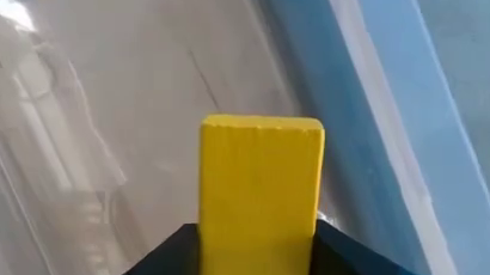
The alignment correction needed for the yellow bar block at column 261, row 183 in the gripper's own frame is 0.000m right and 0.020m up.
